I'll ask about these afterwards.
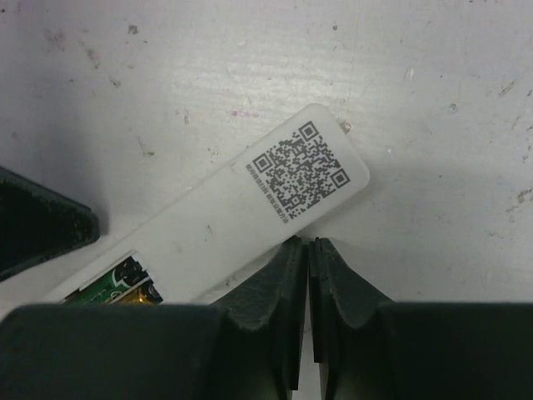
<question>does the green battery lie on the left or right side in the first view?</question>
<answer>left</answer>
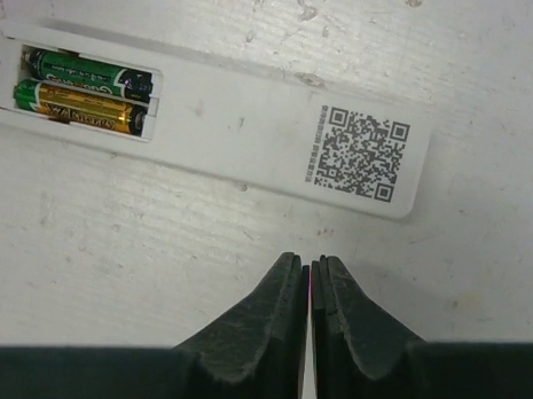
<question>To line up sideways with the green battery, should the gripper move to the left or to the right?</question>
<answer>left</answer>
